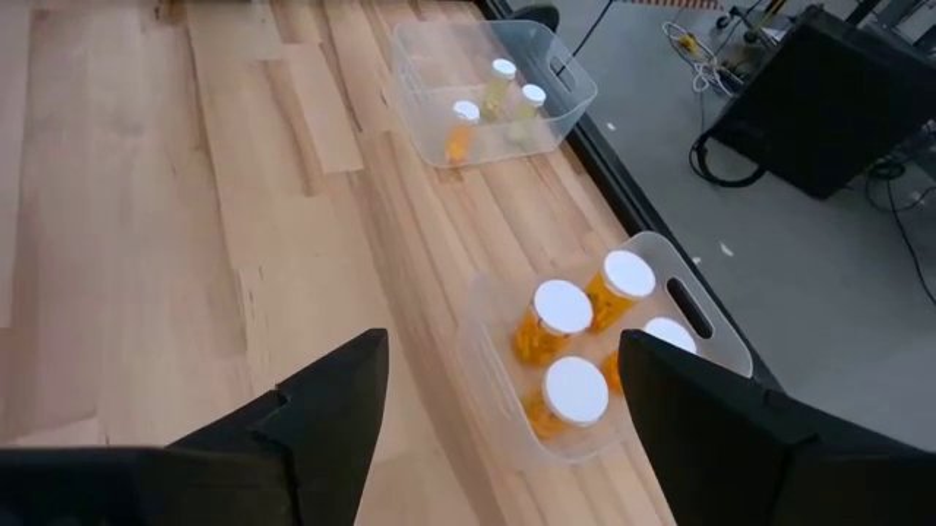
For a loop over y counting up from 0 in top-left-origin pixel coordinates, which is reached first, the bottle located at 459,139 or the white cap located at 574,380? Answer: The bottle
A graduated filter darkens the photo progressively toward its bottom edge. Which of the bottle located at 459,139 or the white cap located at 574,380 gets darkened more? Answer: The white cap
